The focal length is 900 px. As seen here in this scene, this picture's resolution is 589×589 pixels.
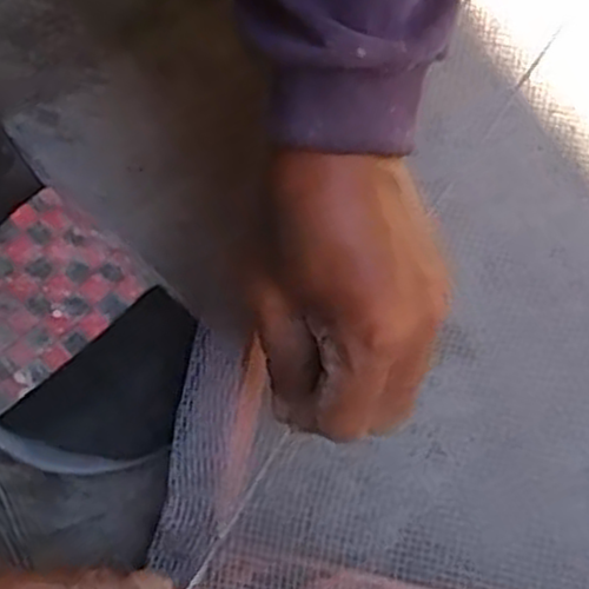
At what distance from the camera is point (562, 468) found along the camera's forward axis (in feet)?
1.45

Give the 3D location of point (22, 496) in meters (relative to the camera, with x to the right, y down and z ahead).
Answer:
(-0.137, 0.101, 0.469)

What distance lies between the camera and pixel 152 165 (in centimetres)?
50.3

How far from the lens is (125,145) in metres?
0.51

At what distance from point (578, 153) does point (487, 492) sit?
0.19 metres

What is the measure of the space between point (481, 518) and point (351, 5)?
0.849 feet

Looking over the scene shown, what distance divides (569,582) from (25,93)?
0.40 m

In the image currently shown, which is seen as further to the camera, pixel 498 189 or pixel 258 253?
pixel 498 189

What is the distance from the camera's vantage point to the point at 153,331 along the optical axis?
45.2 cm

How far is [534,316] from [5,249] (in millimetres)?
266

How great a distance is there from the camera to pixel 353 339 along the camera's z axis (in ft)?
1.07

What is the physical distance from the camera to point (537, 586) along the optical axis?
0.43 metres

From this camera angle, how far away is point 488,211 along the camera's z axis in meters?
0.48

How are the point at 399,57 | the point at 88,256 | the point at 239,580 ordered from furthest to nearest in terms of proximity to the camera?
the point at 88,256
the point at 239,580
the point at 399,57

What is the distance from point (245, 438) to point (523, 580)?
0.15 meters

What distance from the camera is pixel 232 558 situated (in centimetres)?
40.1

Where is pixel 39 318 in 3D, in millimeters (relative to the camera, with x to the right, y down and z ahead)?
(-121, 11, 436)

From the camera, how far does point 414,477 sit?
0.45m

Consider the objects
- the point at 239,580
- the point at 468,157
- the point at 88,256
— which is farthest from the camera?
the point at 468,157

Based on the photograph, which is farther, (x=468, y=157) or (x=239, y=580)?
(x=468, y=157)

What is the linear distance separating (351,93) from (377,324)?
84 millimetres

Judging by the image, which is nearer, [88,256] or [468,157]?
[88,256]

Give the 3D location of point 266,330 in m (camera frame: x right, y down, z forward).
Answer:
(-0.011, 0.014, 0.367)
